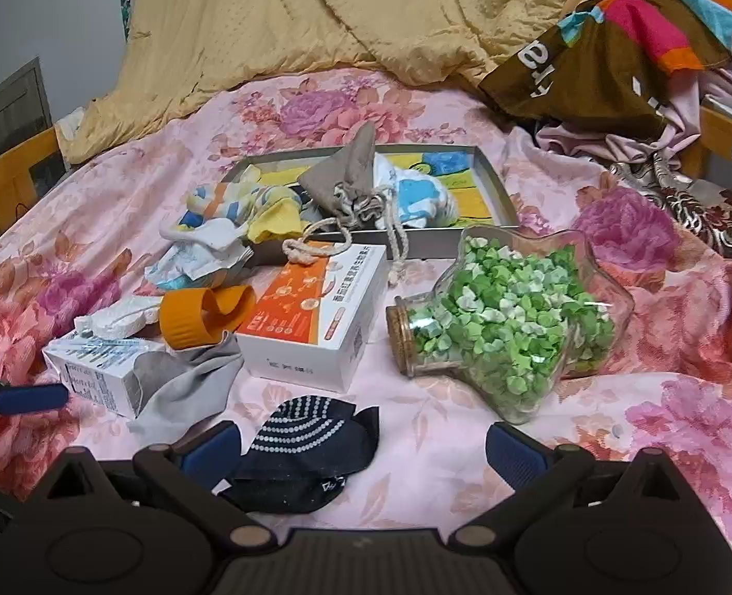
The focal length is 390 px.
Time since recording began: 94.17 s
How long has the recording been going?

The recording has been going for 94.17 seconds.

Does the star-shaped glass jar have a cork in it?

Yes, it has a cork stopper.

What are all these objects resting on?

A pink floral bedspread

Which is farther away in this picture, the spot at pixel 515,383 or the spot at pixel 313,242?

The spot at pixel 313,242

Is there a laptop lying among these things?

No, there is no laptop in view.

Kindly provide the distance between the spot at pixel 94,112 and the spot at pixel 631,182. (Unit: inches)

39.6 in

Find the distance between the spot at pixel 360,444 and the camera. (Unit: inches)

7.9 in

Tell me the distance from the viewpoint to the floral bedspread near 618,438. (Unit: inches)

7.5 in

